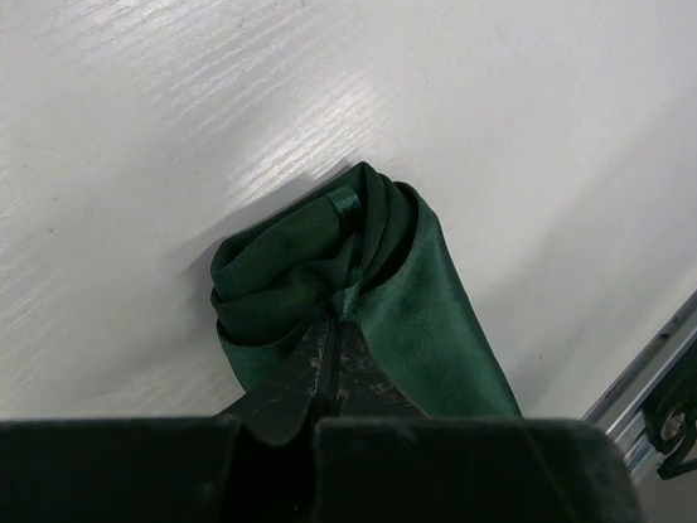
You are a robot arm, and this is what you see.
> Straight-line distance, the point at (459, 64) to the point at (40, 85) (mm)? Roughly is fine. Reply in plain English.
They're about 135 mm apart.
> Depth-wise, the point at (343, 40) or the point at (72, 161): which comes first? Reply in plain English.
The point at (72, 161), by the look of it.
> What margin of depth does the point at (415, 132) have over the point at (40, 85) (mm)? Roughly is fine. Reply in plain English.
61 mm.
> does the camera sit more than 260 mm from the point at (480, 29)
No.
